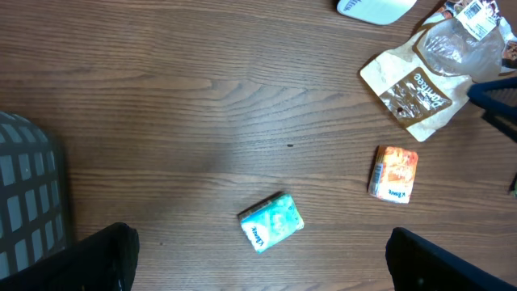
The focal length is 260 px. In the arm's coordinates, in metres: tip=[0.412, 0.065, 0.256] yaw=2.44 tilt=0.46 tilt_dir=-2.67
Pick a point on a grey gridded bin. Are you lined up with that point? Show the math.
Grey gridded bin: at (35, 215)
Spot straight below the gripper: (222, 163)
Offset right in the image ≈ -0.171 m
Offset up in the image ≈ -0.035 m
Image right, in the arm's axes = (cos(yaw), sin(yaw)) = (cos(2.44), sin(2.44)) = (-0.764, 0.645)
Image up, in the arm's axes = (-sin(yaw), cos(yaw)) = (-0.645, -0.764)
Move = offset right × image right + offset up × image up = -0.171 × (-0.764, 0.645) + (-0.035) × (-0.645, -0.764) = (0.153, -0.084) m
New position = tip + move = (0.412, 0.065) + (0.153, -0.084) = (0.565, -0.019) m
Length of the move = √(0.153² + (-0.084)²) = 0.175 m
Lined up (within 0.02 m)? 0.175 ≥ 0.02, so no
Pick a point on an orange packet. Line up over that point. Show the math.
Orange packet: at (392, 180)
Spot straight below the gripper: (222, 163)
Offset right in the image ≈ 0.234 m
Offset up in the image ≈ -0.025 m
Image right, in the arm's axes = (cos(yaw), sin(yaw)) = (cos(2.44), sin(2.44)) = (-0.764, 0.645)
Image up, in the arm's axes = (-sin(yaw), cos(yaw)) = (-0.645, -0.764)
Move = offset right × image right + offset up × image up = 0.234 × (-0.764, 0.645) + (-0.025) × (-0.645, -0.764) = (-0.163, 0.170) m
New position = tip + move = (0.412, 0.065) + (-0.163, 0.170) = (0.249, 0.235) m
Length of the move = √((-0.163)² + 0.170²) = 0.236 m
Lined up to begin with (within 0.02 m)? 0.236 ≥ 0.02, so no
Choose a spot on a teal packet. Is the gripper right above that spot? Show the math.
Teal packet: at (271, 221)
Spot straight below the gripper: (222, 163)
Offset right in the image ≈ 0.061 m
Offset up in the image ≈ -0.073 m
Image right, in the arm's axes = (cos(yaw), sin(yaw)) = (cos(2.44), sin(2.44)) = (-0.764, 0.645)
Image up, in the arm's axes = (-sin(yaw), cos(yaw)) = (-0.645, -0.764)
Move = offset right × image right + offset up × image up = 0.061 × (-0.764, 0.645) + (-0.073) × (-0.645, -0.764) = (0.000, 0.095) m
New position = tip + move = (0.412, 0.065) + (0.000, 0.095) = (0.412, 0.160) m
Length of the move = √(0.000² + 0.095²) = 0.095 m
Lined up (within 0.02 m)? 0.095 ≥ 0.02, so no
